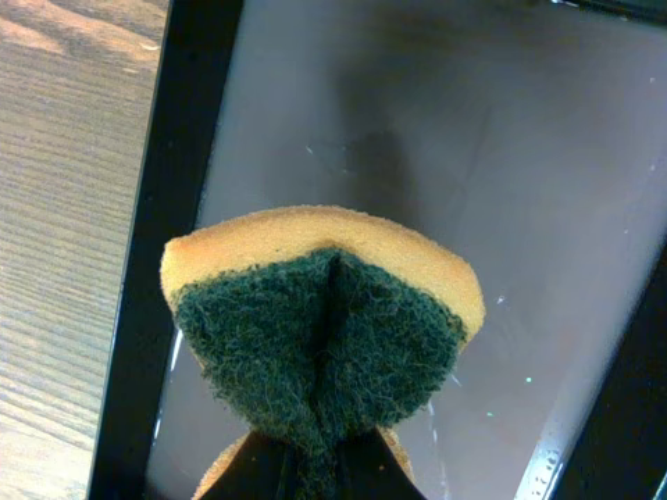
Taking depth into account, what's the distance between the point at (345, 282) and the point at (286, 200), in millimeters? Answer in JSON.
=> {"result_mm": 108}
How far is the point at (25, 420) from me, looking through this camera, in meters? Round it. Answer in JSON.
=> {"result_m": 0.21}
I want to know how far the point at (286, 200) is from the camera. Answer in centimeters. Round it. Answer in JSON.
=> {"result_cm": 18}
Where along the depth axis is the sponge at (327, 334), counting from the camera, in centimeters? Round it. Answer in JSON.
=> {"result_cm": 8}
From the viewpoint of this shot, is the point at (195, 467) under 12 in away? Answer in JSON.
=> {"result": true}
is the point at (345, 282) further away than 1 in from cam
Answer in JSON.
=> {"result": true}
